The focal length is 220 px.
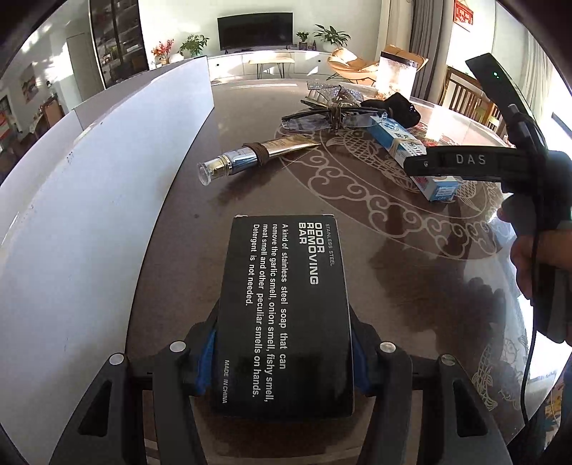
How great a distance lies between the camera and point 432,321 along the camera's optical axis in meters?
0.119

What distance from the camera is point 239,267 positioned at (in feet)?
0.344

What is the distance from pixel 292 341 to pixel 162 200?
0.164 meters

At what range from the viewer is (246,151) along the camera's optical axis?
180mm

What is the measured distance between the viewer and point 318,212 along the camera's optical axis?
0.560ft

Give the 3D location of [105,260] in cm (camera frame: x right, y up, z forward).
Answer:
(-10.3, -0.7, 10.0)

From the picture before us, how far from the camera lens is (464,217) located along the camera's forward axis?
6.81 inches

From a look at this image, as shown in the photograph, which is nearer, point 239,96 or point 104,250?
point 104,250

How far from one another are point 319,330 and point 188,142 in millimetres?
247

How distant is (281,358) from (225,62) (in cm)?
295.3

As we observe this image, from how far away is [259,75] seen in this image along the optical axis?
203.1 centimetres

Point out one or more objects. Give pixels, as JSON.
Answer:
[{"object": "white board", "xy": [89, 215]}]

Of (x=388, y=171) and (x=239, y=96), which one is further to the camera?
(x=239, y=96)

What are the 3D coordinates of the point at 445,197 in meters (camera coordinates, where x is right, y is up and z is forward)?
(0.176, 0.054, 0.181)

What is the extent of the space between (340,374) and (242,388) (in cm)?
4.1

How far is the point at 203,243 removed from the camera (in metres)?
0.155

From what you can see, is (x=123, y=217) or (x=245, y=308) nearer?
(x=245, y=308)

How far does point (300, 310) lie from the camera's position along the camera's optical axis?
3.75 inches
